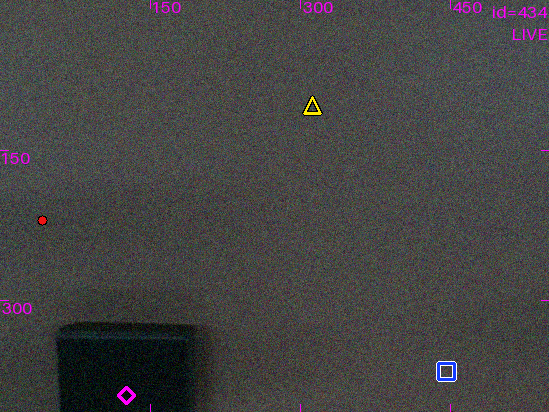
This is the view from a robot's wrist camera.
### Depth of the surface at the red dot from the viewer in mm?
346mm

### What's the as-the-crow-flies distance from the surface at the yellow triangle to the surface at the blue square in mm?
167mm

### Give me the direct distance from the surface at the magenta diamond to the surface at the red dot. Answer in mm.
105mm

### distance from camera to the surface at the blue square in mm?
341mm

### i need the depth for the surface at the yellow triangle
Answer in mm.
330mm

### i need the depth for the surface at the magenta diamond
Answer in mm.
338mm

